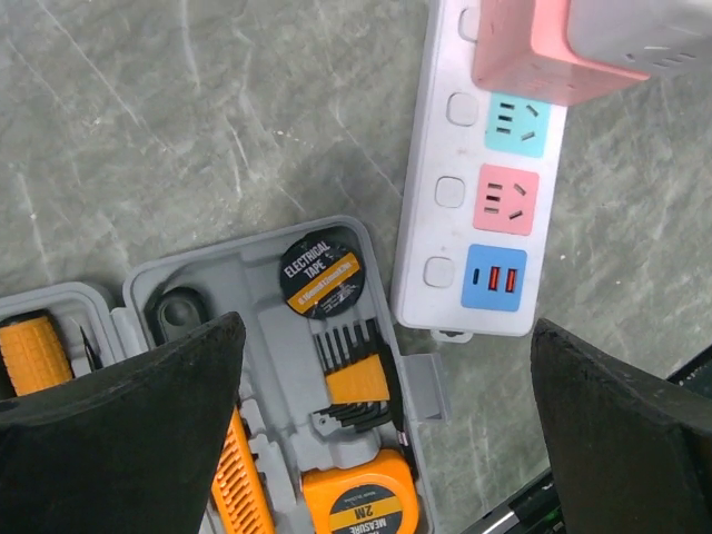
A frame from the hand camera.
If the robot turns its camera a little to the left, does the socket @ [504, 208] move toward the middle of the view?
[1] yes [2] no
2
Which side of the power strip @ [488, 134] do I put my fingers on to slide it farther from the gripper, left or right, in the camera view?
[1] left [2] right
1
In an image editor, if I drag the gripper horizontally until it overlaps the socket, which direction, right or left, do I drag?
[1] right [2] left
1
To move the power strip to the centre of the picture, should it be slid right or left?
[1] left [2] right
1
